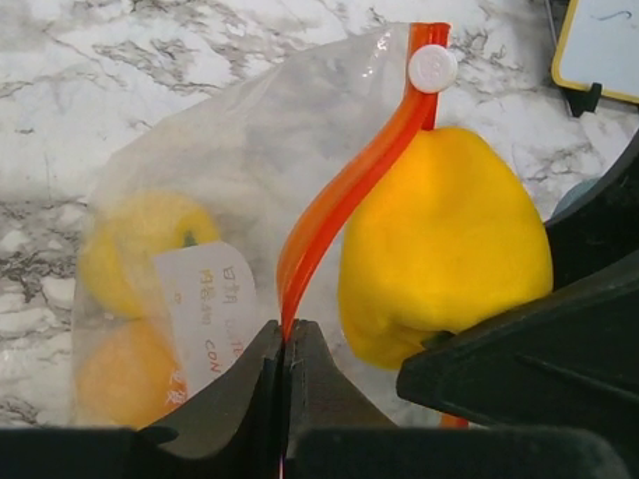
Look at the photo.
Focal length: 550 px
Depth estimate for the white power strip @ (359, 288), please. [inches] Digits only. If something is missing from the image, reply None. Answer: None
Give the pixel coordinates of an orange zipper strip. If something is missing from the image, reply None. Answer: (346, 196)
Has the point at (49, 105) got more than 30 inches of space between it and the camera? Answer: No
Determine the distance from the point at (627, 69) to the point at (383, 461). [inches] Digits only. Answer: 28.2
